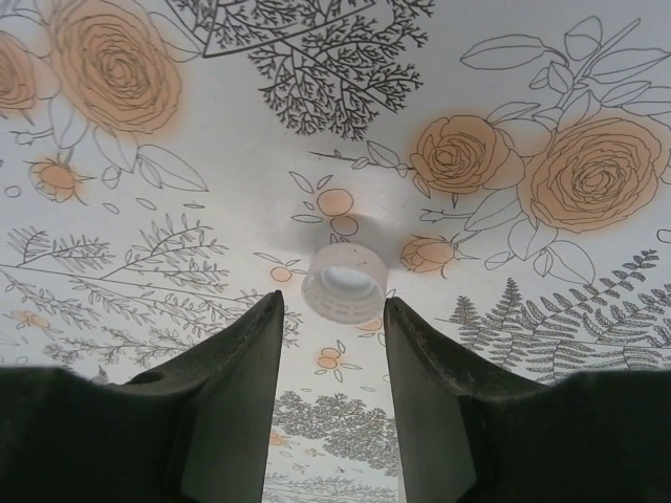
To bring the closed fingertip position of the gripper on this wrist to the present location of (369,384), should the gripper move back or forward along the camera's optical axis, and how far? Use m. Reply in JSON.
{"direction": "forward", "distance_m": 0.058}

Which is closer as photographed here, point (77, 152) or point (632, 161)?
point (632, 161)

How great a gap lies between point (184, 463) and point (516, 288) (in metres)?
0.133

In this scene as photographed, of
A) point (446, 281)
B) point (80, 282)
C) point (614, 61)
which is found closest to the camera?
point (614, 61)

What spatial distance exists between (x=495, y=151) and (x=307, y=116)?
57mm

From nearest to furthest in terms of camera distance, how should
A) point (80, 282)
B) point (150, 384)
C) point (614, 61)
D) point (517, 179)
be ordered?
point (150, 384) → point (614, 61) → point (517, 179) → point (80, 282)

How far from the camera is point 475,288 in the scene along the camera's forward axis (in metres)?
0.158

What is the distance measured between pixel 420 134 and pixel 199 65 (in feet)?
0.222

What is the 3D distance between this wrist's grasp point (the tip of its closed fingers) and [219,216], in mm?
53

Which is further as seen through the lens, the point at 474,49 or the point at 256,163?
the point at 256,163

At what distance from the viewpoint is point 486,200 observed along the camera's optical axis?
0.439 ft

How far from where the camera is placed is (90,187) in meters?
0.152

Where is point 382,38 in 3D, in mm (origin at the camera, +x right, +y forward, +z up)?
(12, 108, 56)

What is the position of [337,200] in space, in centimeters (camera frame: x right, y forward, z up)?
(0.0, 14.2, 1.7)

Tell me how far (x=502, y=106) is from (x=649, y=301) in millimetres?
98

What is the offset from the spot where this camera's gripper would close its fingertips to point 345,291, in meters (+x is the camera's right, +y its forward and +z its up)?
(0.005, 0.003, 0.004)

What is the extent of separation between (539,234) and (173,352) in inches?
7.10

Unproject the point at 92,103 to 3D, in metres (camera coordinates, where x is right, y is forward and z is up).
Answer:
(-0.078, 0.131, 0.047)

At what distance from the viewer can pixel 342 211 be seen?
144mm

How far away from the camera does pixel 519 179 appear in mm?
128

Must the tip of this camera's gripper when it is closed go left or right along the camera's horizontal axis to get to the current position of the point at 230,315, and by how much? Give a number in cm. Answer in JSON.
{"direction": "left", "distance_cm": 4.7}

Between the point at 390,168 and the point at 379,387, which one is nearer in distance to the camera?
the point at 390,168

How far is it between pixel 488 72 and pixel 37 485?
12.0 cm

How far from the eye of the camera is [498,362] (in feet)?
0.601

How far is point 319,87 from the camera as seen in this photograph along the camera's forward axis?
118 mm

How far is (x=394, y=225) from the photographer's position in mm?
145

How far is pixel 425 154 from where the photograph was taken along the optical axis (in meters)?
0.127
